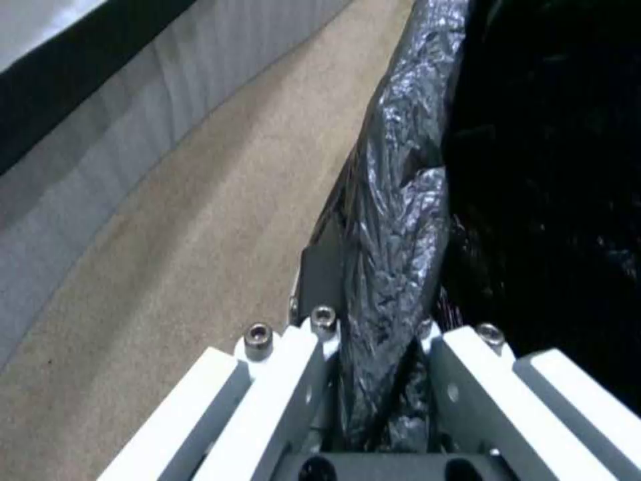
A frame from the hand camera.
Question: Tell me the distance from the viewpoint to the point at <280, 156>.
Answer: 22.6 in

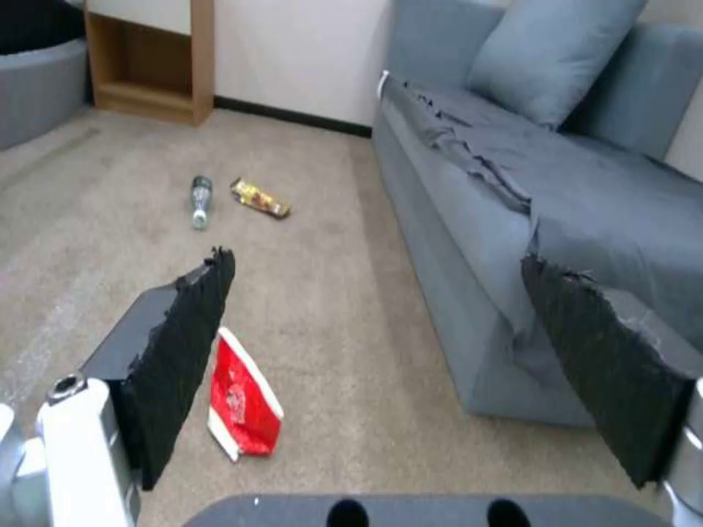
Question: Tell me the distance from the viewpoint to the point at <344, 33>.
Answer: 68.3 in

